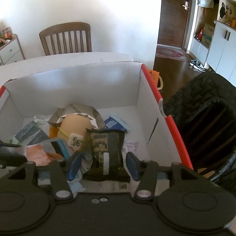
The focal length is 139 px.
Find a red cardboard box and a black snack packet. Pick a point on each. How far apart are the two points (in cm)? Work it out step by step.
Red cardboard box: pixel (171, 122), depth ≈ 14.7 cm
Black snack packet: pixel (106, 154), depth ≈ 15.1 cm
Offset in the image plane ≈ 8.3 cm
Depth offset = 15.1 - 14.7 = 0.4 cm
Distance = sqrt(offset in the image plane^2 + depth offset^2) = sqrt(8.3^2 + 0.4^2) = 8.3 cm
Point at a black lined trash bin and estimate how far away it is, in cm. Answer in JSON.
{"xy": [217, 129], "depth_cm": 34.8}
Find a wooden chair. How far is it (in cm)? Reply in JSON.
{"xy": [66, 27], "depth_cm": 82.3}
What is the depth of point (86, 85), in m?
0.245
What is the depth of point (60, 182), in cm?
6.6
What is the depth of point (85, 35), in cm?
88.6
